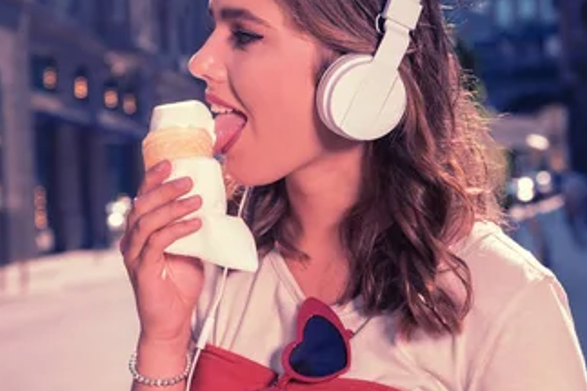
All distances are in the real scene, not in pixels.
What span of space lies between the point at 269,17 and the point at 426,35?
302mm

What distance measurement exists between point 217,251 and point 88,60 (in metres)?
37.3

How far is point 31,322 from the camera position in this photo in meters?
15.5

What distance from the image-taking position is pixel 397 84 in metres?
2.13

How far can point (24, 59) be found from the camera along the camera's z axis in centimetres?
3155

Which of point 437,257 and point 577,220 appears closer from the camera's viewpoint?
point 437,257

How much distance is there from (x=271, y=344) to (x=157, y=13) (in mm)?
45026

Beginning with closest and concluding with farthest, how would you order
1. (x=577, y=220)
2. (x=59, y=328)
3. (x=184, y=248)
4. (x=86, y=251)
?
(x=184, y=248), (x=59, y=328), (x=577, y=220), (x=86, y=251)

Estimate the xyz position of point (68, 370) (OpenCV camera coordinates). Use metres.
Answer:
(-2.10, 1.63, 10.85)

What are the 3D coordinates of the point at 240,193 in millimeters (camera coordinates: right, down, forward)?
(-115, -4, 2549)

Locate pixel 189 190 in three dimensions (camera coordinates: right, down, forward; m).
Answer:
(-0.18, -0.01, 1.99)

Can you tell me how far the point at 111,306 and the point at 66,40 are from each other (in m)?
20.3

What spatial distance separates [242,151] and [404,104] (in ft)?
1.01

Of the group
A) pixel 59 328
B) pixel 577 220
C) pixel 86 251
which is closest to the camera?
pixel 59 328

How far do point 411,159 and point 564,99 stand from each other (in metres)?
71.9

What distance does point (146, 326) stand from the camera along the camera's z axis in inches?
82.8

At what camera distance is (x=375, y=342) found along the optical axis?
6.78 feet

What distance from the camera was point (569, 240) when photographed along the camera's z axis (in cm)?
3348

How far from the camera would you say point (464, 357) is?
6.53 ft

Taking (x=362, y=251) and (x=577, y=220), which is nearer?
(x=362, y=251)

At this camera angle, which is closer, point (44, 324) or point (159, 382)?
point (159, 382)

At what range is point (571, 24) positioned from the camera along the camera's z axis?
57821 mm

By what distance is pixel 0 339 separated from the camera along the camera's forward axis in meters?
13.6
